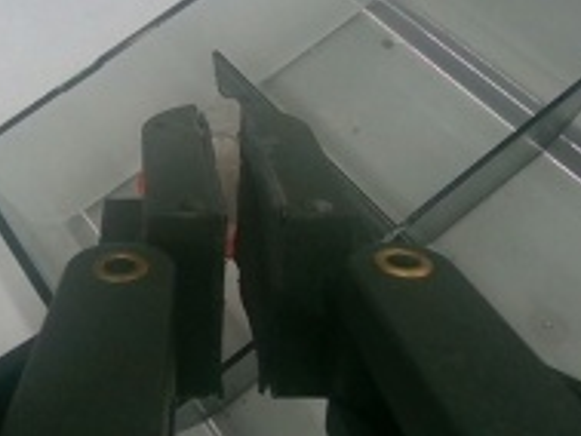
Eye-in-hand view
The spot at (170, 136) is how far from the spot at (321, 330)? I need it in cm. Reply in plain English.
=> It comes to 3.5 cm.
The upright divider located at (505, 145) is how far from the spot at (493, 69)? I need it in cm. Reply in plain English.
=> It comes to 4.5 cm.
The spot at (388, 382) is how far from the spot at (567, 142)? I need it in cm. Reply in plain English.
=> It comes to 12.4 cm.
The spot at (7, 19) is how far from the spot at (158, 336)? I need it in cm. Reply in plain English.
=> It comes to 16.9 cm.
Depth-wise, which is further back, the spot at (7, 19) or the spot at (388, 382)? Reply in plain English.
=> The spot at (7, 19) is the more distant one.
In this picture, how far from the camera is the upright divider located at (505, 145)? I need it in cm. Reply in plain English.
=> Approximately 14.3 cm.
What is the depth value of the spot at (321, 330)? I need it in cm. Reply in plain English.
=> The camera is 8.0 cm from the spot at (321, 330).
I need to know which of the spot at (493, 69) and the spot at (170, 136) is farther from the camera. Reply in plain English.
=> The more distant is the spot at (493, 69).
